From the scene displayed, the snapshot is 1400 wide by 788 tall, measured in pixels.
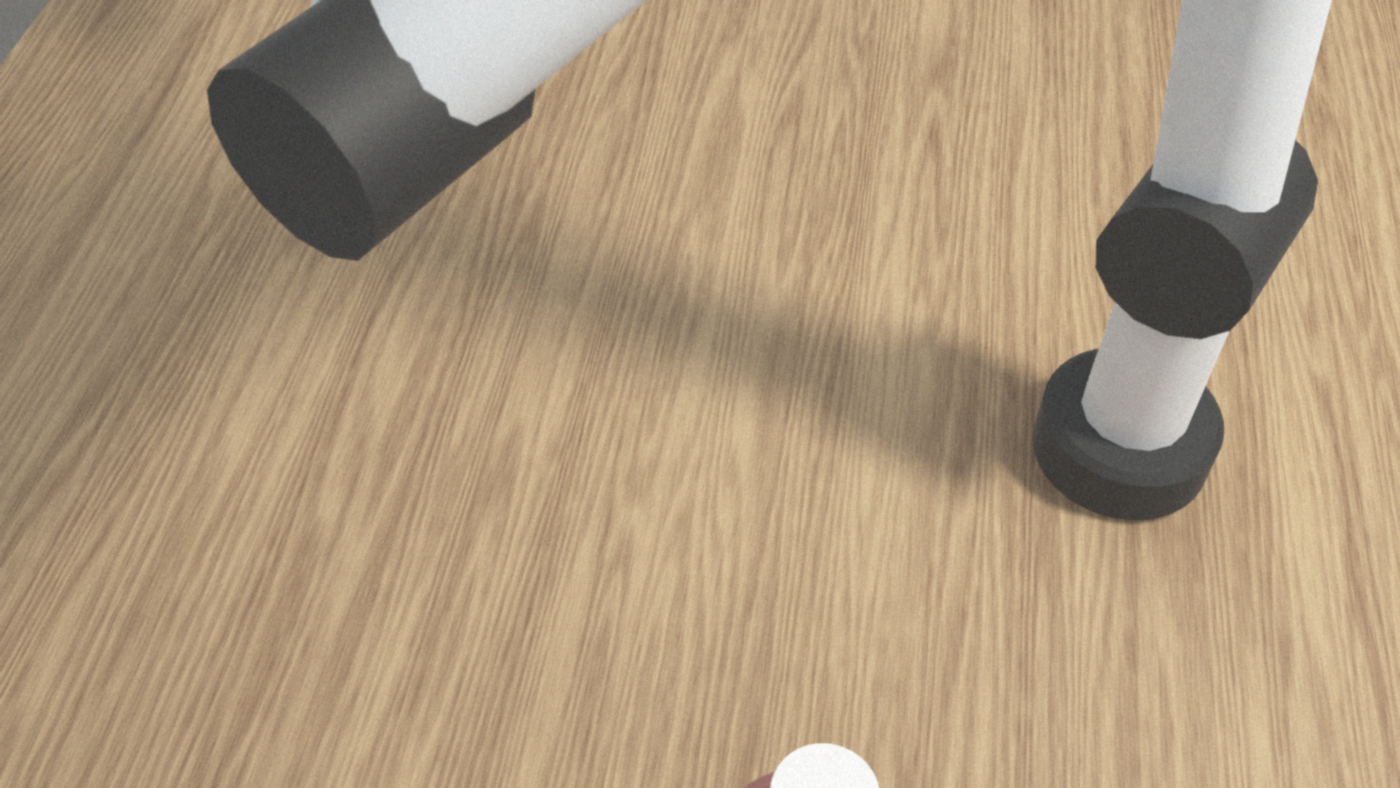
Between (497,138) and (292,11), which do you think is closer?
(497,138)

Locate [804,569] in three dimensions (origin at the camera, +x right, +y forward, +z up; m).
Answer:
(0.048, 0.651, -0.080)

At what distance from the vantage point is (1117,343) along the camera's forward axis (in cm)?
61.8

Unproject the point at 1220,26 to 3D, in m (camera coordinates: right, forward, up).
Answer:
(0.178, 0.487, 0.126)

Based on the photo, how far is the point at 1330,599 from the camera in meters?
0.642

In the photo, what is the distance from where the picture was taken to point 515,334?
0.741 m

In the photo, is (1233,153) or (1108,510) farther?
(1108,510)

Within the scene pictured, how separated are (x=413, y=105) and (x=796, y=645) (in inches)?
12.83

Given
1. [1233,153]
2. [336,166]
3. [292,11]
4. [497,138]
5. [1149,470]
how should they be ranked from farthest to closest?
[292,11], [1149,470], [1233,153], [497,138], [336,166]

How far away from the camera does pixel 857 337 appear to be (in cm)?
74.1

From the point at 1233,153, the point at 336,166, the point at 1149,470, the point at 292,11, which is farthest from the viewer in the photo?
the point at 292,11

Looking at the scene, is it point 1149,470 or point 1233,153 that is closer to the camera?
point 1233,153

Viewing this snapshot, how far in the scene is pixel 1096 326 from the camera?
2.448 feet

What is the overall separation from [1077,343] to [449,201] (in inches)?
13.94

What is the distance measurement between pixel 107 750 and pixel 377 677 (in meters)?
0.113

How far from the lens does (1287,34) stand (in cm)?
48.2

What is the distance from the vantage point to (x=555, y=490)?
26.71 inches

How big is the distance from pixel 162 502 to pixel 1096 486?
43.7 cm

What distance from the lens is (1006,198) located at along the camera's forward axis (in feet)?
2.650

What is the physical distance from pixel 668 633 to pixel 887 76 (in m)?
0.411

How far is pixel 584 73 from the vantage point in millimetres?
877

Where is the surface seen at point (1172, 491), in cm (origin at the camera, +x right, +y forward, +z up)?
(21.6, 64.9, -4.4)

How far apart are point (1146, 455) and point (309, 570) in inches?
15.19
